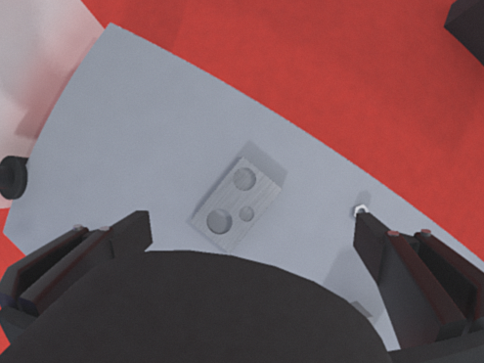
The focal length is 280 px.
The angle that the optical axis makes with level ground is 89 deg.
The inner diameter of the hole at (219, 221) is 42 mm.
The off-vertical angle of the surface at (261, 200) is 90 deg.
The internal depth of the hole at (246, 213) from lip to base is 7 mm.
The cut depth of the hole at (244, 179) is 13 mm.
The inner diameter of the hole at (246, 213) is 25 mm.
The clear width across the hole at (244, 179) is 37 mm.
